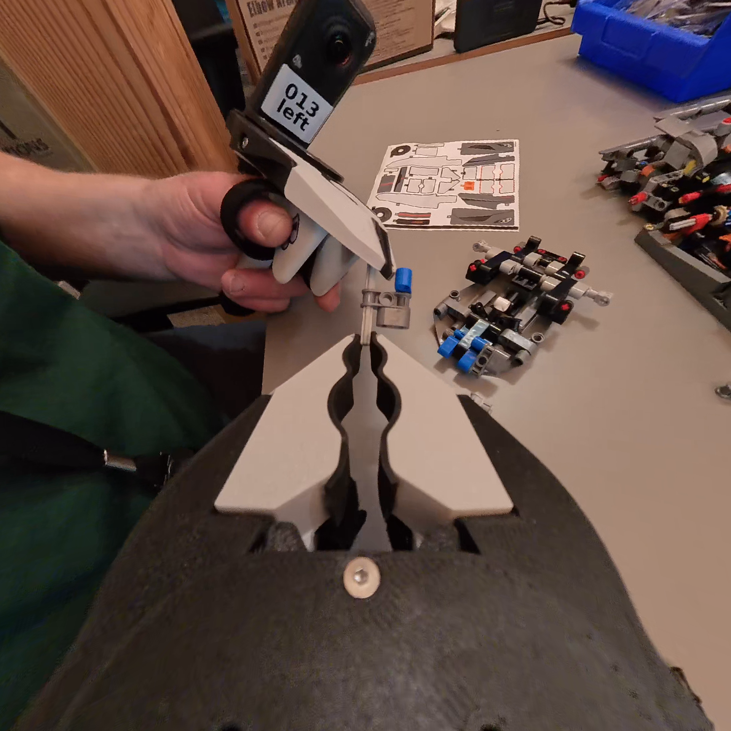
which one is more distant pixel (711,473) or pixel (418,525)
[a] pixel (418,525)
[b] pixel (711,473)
[b] pixel (711,473)
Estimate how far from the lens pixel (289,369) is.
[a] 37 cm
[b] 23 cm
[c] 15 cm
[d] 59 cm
[b] 23 cm
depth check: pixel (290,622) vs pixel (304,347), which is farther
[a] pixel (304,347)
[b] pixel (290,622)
[a] pixel (304,347)
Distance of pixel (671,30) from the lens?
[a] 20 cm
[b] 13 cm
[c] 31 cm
[c] 31 cm
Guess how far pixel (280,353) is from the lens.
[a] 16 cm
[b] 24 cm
[b] 24 cm
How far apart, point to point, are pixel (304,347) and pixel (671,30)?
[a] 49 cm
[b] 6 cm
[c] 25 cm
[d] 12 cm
[a] 49 cm
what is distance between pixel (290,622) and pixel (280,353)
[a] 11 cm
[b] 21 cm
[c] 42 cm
[b] 21 cm
